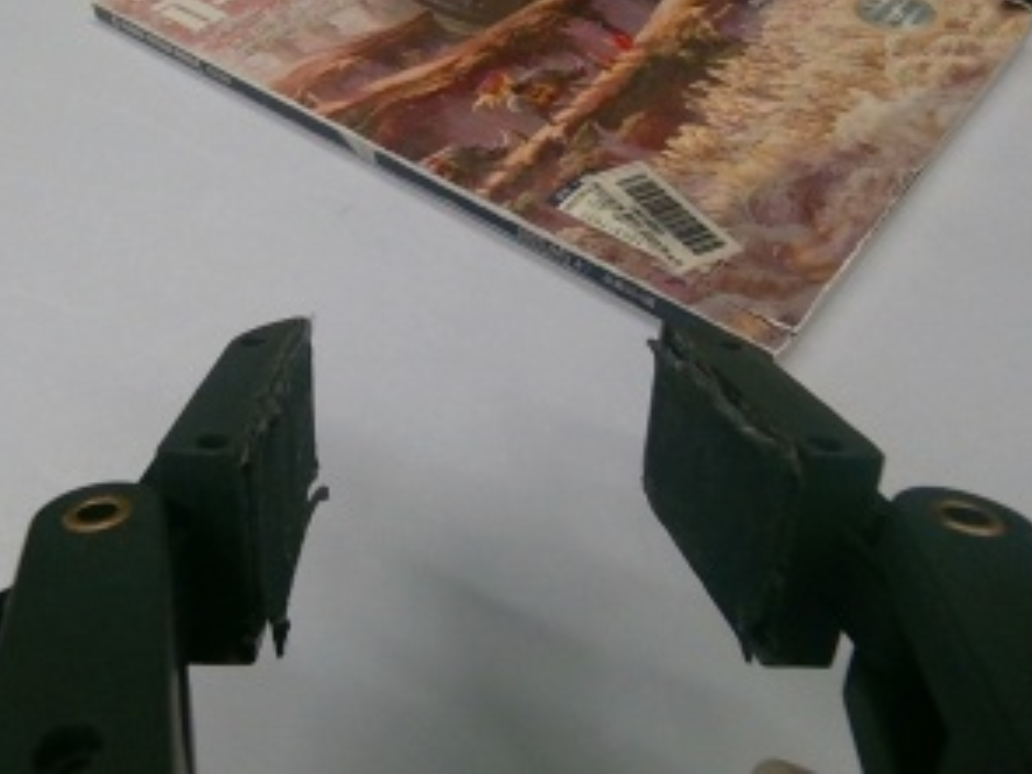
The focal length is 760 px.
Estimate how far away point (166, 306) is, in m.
0.176
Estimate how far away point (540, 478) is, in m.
0.143
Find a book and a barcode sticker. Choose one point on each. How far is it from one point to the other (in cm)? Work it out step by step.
Book: at (676, 99), depth: about 21.5 cm
Barcode sticker: at (620, 201), depth: about 18.6 cm
Gap across the image: about 4.2 cm
Depth gap = 21.5 - 18.6 = 2.9 cm
Total distance = sqrt(gap across the image^2 + depth gap^2) = sqrt(4.2^2 + 2.9^2) = 5.1 cm
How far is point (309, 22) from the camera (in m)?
0.251
